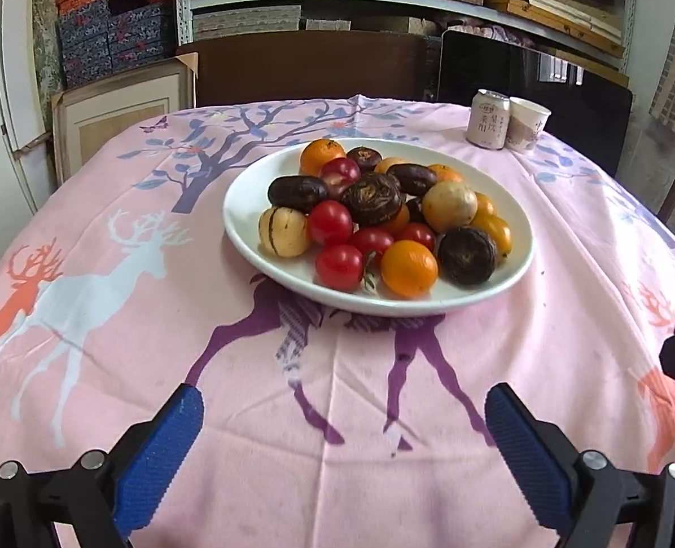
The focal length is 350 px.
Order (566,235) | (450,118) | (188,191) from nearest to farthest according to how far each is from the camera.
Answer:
1. (566,235)
2. (188,191)
3. (450,118)

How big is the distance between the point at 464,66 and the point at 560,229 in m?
0.991

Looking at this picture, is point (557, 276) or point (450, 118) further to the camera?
point (450, 118)

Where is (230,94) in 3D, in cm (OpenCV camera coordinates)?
(-37.9, -64.1, 107.6)

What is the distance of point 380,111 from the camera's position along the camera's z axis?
586mm

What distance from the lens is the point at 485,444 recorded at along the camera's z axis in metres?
0.154

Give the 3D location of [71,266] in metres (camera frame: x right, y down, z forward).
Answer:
(-0.235, -0.010, 0.242)

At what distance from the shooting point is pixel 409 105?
0.634 meters

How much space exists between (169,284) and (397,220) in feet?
0.564

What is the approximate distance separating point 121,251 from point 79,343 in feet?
0.322

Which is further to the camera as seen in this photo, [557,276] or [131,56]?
[131,56]

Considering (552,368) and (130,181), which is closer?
(552,368)

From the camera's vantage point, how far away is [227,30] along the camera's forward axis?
0.987m

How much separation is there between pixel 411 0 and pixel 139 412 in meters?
1.367

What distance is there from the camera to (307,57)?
1040mm

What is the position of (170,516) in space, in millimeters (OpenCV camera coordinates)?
(-78, 110, 117)

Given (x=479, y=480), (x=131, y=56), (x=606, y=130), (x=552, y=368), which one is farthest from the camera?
(x=606, y=130)

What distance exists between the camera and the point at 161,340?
19.9 cm

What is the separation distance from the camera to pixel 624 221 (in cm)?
33.5

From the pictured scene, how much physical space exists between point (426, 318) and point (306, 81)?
3.702 ft

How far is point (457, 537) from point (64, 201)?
506 millimetres

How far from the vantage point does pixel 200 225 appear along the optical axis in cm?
29.6

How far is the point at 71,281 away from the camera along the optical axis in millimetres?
229
